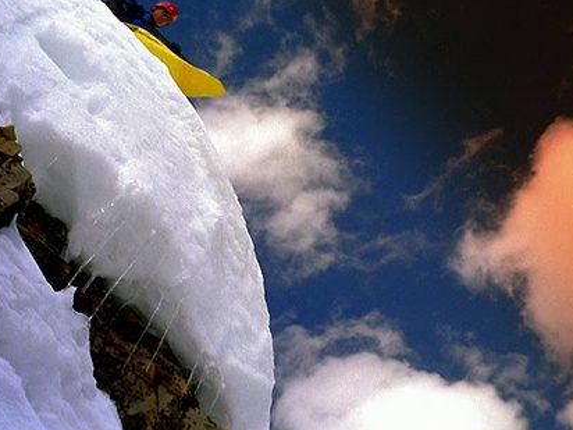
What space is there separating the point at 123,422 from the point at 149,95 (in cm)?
294

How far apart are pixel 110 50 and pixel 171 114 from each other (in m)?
0.84

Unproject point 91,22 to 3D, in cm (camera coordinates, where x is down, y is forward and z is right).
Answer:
(-176, 605, -179)

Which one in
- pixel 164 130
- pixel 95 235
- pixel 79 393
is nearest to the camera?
pixel 79 393

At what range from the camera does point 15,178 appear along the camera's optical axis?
4165 millimetres

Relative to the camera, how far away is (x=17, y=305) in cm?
374

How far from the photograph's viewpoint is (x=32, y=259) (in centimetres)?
404

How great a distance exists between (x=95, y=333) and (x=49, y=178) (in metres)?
1.18

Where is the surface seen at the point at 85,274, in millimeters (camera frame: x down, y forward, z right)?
(447, 4984, -1510)

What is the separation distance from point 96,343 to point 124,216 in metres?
0.94

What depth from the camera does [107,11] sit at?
22.6ft

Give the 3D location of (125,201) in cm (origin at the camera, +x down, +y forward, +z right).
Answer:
(-10, 495, -120)

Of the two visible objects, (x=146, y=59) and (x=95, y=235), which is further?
(x=146, y=59)

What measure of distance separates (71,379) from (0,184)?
1261 millimetres

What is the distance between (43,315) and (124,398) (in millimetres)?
1145

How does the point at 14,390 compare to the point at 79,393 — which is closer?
the point at 14,390

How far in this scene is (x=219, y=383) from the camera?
230 inches

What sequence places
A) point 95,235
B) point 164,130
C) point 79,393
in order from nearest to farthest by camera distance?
point 79,393 → point 95,235 → point 164,130

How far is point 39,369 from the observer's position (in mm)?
3756

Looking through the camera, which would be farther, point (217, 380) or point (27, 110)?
point (217, 380)

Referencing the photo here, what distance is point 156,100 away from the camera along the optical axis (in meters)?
6.20

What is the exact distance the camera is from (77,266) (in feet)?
16.2

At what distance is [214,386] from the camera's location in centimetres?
583
